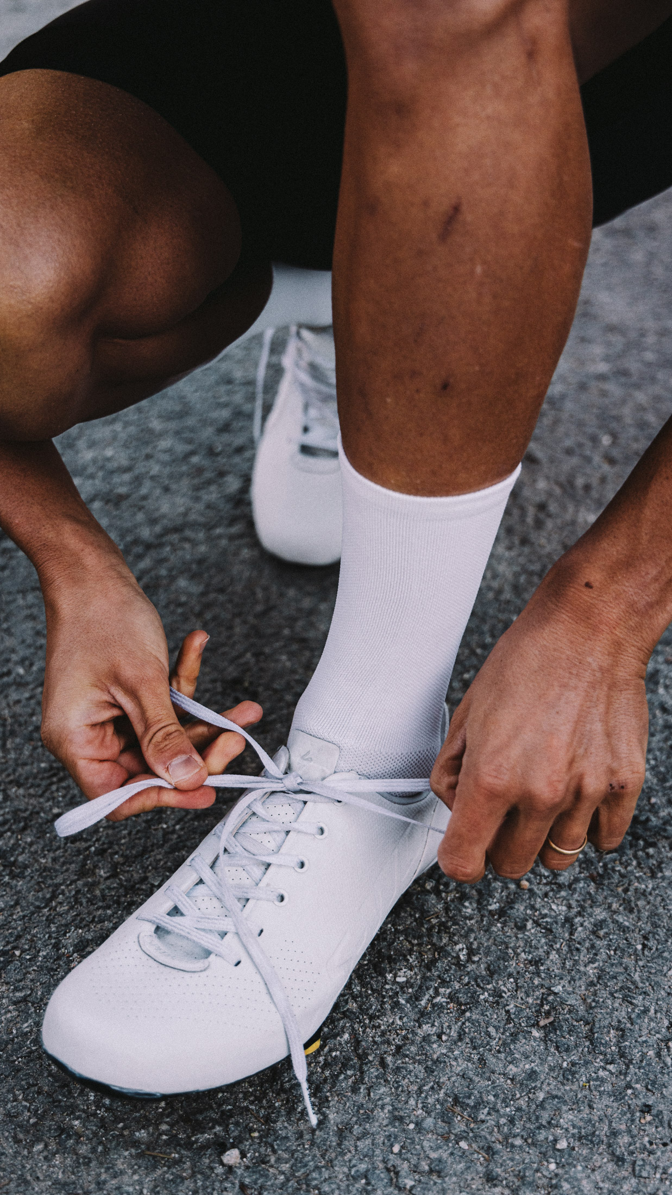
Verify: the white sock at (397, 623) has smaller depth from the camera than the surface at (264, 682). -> yes
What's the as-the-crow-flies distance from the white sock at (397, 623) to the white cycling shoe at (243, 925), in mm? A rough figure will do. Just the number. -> 176
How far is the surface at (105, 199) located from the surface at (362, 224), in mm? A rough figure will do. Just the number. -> 203
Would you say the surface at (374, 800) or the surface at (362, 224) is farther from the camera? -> surface at (374, 800)
